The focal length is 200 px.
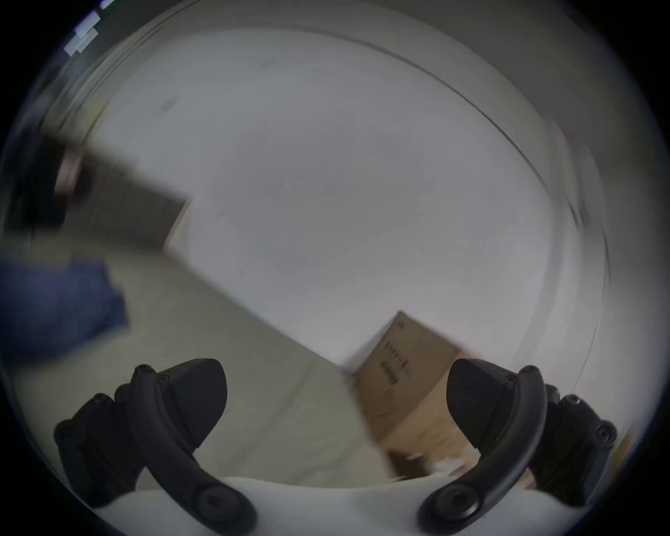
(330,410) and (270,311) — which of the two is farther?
(270,311)

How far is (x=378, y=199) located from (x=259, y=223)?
73.3cm

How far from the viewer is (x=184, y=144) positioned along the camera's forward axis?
1011 mm

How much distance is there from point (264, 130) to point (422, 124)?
1.173 metres

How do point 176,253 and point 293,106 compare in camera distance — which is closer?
point 176,253

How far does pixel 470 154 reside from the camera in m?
1.190

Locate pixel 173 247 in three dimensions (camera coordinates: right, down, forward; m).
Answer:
(-1.051, -0.136, 1.010)

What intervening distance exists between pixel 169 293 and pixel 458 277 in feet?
5.324

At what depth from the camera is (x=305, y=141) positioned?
111.0 centimetres

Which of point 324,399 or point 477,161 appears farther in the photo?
point 477,161

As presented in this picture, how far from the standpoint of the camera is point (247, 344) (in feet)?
2.417

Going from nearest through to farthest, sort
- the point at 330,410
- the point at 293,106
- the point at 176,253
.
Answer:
the point at 330,410 → the point at 176,253 → the point at 293,106

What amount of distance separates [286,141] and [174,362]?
130.0 centimetres

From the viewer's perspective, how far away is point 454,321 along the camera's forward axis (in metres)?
1.206

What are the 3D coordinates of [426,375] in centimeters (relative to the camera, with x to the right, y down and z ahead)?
(34.7, 40.3, 62.8)

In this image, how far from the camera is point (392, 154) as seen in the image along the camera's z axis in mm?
1158

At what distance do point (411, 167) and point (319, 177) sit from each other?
2.051 feet

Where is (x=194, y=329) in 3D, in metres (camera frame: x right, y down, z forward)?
(-0.491, 0.215, 0.558)

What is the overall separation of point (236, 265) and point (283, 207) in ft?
1.454

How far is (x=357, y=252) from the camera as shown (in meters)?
1.148

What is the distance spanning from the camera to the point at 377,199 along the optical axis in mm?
1154

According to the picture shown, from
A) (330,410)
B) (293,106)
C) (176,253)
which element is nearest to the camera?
(330,410)

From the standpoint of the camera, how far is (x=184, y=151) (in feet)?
3.326
